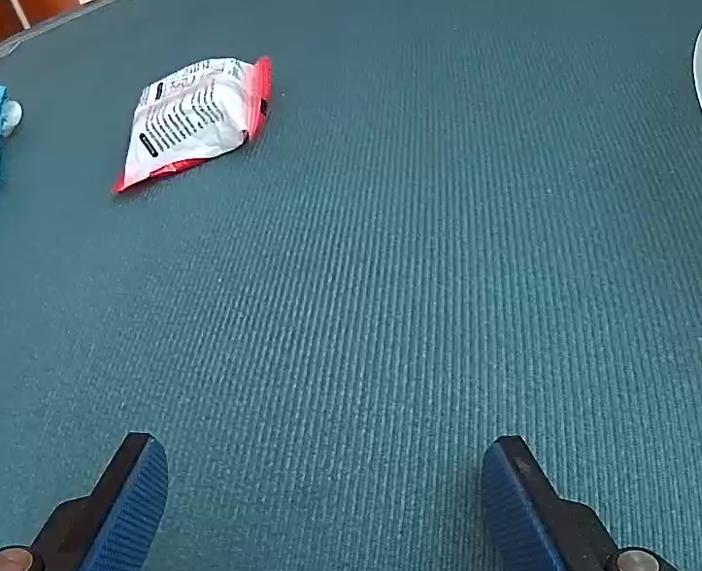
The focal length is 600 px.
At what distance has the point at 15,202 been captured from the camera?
0.274m

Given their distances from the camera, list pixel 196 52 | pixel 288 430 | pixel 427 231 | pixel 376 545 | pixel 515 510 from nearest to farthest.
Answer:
pixel 515 510, pixel 376 545, pixel 288 430, pixel 427 231, pixel 196 52

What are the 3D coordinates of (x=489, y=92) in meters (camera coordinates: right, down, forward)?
(0.055, -0.075, 0.222)

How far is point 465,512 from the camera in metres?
0.121

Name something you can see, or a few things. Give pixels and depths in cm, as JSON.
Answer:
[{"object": "snack packet", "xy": [199, 119], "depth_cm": 22.6}]

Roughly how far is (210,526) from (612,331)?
0.360 ft

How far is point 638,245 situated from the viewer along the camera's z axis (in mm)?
154

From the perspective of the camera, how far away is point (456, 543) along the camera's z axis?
4.58 inches

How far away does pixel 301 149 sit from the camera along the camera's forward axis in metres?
0.228

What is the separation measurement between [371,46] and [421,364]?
185 millimetres

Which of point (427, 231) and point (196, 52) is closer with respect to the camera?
point (427, 231)

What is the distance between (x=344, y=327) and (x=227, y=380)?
0.116 ft

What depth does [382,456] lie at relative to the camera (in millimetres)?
135

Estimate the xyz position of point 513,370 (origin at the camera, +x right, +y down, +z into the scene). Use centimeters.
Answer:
(3.9, 2.1, 14.1)

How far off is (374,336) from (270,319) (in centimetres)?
3.3

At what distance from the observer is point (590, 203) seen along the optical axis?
17.0 centimetres

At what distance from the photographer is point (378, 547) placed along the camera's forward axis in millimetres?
120

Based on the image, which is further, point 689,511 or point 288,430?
point 288,430
